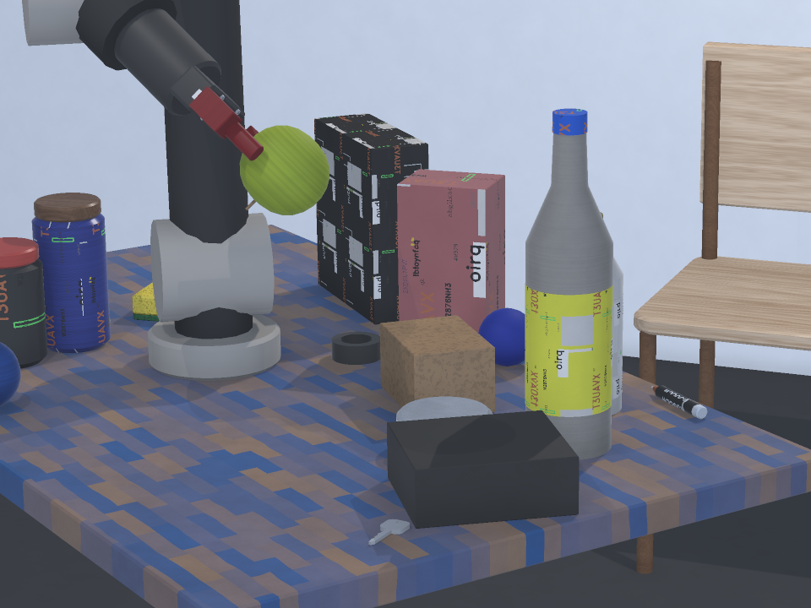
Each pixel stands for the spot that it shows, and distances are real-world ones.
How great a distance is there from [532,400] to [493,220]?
329 mm

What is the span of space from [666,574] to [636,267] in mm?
1244

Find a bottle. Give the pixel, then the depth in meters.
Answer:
(570,299), 2.064 meters

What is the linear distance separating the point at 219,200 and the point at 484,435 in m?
0.435

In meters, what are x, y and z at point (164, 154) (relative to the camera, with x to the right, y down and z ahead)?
(-0.561, -0.349, 5.631)

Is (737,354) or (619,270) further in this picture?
(737,354)

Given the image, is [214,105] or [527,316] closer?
[214,105]

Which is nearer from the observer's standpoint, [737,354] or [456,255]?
[456,255]

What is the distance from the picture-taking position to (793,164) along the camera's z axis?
425.7 cm

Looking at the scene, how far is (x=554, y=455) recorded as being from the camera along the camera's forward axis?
1969mm

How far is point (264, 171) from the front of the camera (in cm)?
187.8

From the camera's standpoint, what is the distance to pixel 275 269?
271.3 cm

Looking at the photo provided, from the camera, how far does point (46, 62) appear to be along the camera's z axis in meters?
5.686

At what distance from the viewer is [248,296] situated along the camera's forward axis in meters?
2.333

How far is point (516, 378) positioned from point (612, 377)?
0.469ft

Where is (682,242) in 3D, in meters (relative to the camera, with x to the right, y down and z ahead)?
(0.595, -0.132, 5.202)

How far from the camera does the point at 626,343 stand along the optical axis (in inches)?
209.25

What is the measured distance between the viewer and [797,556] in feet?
13.804
